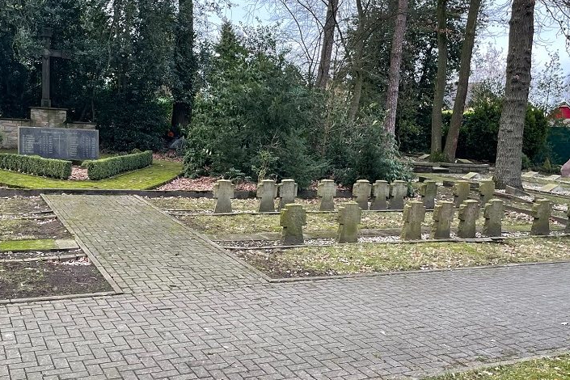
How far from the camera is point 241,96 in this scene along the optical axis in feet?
56.7

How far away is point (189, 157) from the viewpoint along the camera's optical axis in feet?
64.4

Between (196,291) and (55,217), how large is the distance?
556 centimetres

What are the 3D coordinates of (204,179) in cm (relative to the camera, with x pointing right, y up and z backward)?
(-272, 34, -1884)

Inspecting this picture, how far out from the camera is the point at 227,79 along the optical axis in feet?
61.9

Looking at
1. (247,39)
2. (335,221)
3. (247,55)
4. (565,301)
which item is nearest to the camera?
(565,301)

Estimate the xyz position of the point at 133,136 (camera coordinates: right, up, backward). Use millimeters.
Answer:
(-7583, 2695, -27967)

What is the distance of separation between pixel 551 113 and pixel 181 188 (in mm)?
24080

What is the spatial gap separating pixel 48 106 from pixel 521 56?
61.6 ft

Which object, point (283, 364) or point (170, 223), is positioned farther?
point (170, 223)

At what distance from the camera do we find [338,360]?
5395 mm

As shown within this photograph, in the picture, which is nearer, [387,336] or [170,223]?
[387,336]

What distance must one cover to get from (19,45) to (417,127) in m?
21.5

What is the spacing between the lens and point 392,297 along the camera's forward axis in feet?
25.3

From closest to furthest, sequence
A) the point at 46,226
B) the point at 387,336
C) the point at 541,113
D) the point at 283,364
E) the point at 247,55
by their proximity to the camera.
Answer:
the point at 283,364 → the point at 387,336 → the point at 46,226 → the point at 247,55 → the point at 541,113

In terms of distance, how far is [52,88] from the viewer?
27257mm

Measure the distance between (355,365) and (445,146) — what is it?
25.6 m

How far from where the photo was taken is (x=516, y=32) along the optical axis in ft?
61.2

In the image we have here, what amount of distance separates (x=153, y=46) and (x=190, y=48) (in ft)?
9.55

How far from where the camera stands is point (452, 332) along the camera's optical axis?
644cm

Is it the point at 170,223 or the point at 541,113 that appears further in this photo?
the point at 541,113

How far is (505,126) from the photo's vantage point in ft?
62.6

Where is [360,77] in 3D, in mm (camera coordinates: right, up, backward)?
(3261, 4918, -25176)
